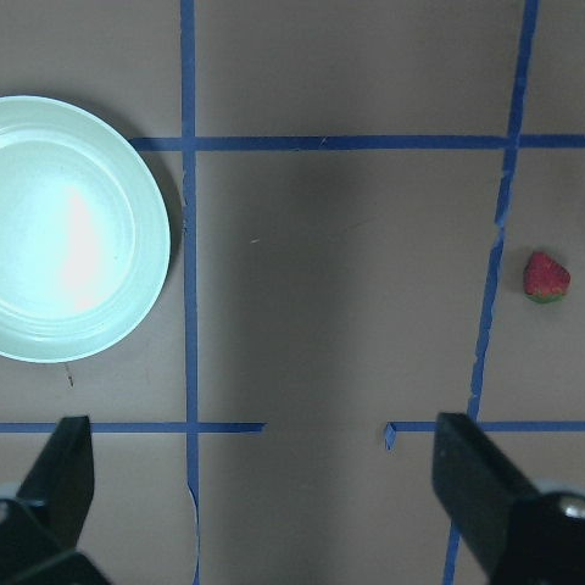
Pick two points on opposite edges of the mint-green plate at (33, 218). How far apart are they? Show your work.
Real size ≈ 19.7 cm
Opposite edges: (34, 96), (34, 361)
Apparent size = 361 − 96 = 265 px
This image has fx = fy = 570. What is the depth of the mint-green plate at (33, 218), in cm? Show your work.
Distance = focal length × real size ÷ apparent size = 570 × 19.7 ÷ 265 = 42.4 cm
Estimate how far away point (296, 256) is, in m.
0.443
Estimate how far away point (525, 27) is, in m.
0.395
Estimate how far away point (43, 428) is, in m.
0.489
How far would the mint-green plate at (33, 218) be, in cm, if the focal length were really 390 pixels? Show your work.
Distance = focal length × real size ÷ apparent size = 390 × 19.7 ÷ 265 = 29.0 cm
